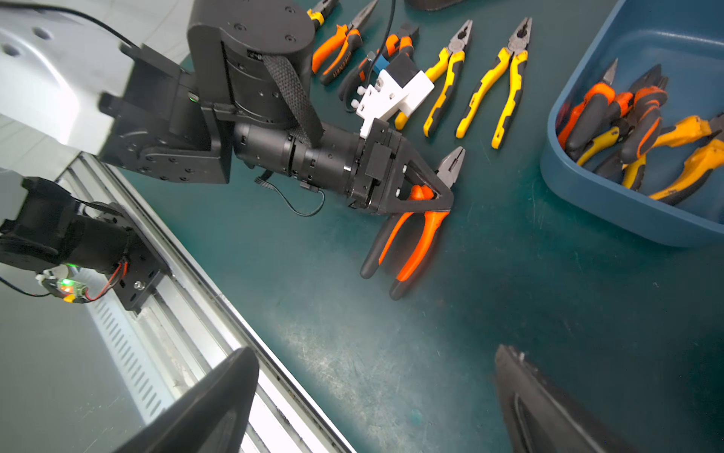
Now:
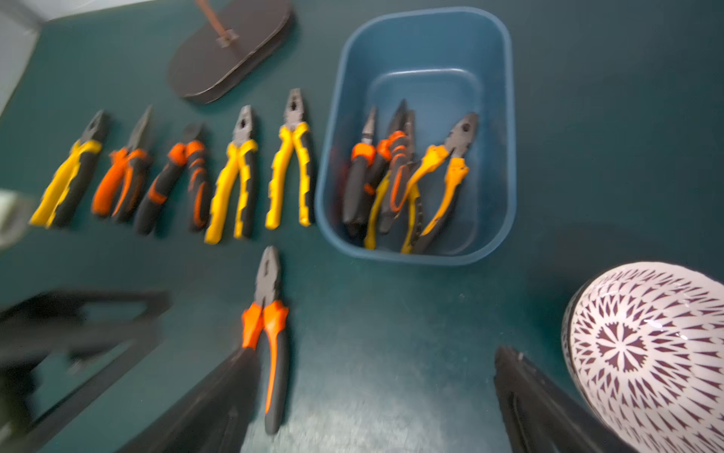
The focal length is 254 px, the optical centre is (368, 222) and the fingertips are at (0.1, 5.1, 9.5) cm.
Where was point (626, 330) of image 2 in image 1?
out of view
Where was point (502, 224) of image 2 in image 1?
out of view
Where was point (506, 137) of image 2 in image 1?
out of view
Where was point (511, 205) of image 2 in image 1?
out of view
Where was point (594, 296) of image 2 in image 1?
out of view
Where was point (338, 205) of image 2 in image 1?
[563, 131]
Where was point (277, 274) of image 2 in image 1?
[457, 176]
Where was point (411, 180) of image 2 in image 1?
[654, 141]
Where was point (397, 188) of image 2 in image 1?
[647, 137]
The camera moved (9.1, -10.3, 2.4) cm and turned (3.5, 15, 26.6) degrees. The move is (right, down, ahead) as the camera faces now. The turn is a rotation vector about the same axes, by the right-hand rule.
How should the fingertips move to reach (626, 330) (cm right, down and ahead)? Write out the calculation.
Match in image 1: out of view, so can't triangulate
Depth by eye ≈ 19.1 cm
Right of the camera ≈ 19.4 cm
Down from the camera ≈ 7.7 cm
Offset = (right, down, depth) − fingertips = (19.4, 7.7, 19.1) − (0.1, 5.1, 9.5) = (19.3, 2.6, 9.6) cm
Between the fingers? no
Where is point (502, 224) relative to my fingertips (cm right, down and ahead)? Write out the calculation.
Match in image 1: out of view, so can't triangulate
Depth by eye ≈ 19.9 cm
Right of the camera = (x − centre x) × depth / focal length = (502 − 368) × 19.9 / 254 = 10.5 cm
Down from the camera = (y − centre y) × depth / focal length = (224 − 222) × 19.9 / 254 = 0.2 cm
Offset = (right, down, depth) − fingertips = (10.5, 0.2, 19.9) − (0.1, 5.1, 9.5) = (10.4, -4.9, 10.4) cm
Between the fingers? no
